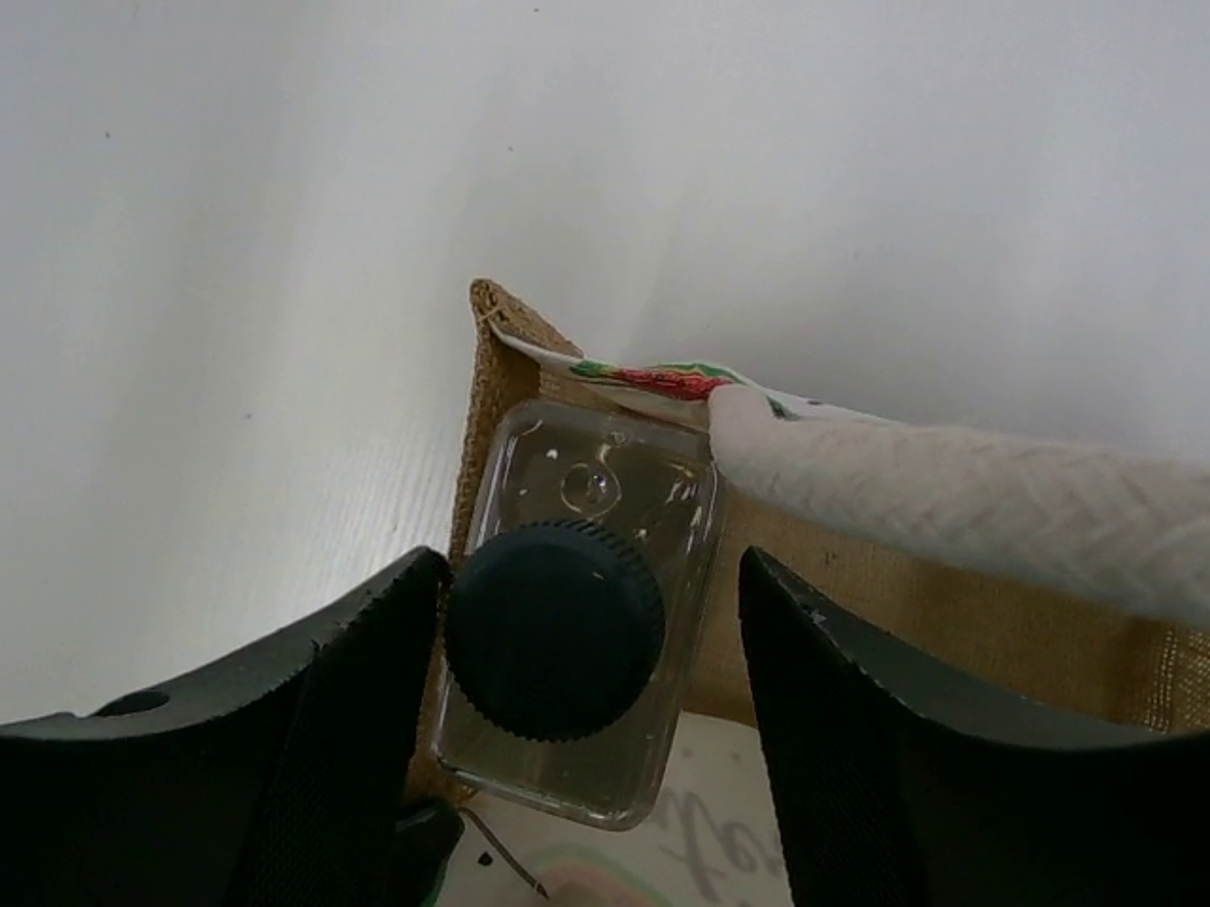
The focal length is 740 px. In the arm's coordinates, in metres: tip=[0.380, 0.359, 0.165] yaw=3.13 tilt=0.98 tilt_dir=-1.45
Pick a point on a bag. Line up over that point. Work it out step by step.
Bag: pixel (496, 407)
Where the gripper would land: (586, 560)
Error right in the picture ≈ -0.015 m
Error up in the picture ≈ 0.029 m
Picture right, in the arm's axes = (cos(yaw), sin(yaw)) = (cos(3.13), sin(3.13)) = (-1.000, 0.012)
Picture up, in the arm's axes = (-sin(yaw), cos(yaw)) = (-0.012, -1.000)
Move = error right × picture right + error up × picture up = -0.015 × (-1.000, 0.012) + 0.029 × (-0.012, -1.000) = (0.015, -0.029) m
New position = tip + move = (0.380, 0.359) + (0.015, -0.029) = (0.395, 0.330) m
Length of the move = √(0.015² + (-0.029)²) = 0.033 m
Lined up before moving (within 0.02 m)? 0.033 ≥ 0.02, so no
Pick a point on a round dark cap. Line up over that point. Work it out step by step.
Round dark cap: pixel (554, 630)
Where the gripper would land: (586, 560)
Error right in the picture ≈ 0.002 m
Error up in the picture ≈ -0.010 m
Picture right, in the arm's axes = (cos(yaw), sin(yaw)) = (cos(3.13), sin(3.13)) = (-1.000, 0.012)
Picture up, in the arm's axes = (-sin(yaw), cos(yaw)) = (-0.012, -1.000)
Move = error right × picture right + error up × picture up = 0.002 × (-1.000, 0.012) + (-0.010) × (-0.012, -1.000) = (-0.002, 0.010) m
New position = tip + move = (0.380, 0.359) + (-0.002, 0.010) = (0.378, 0.369) m
Length of the move = √((-0.002)² + 0.010²) = 0.010 m
Lined up before moving (within 0.02 m)? 0.010 < 0.02, so yes
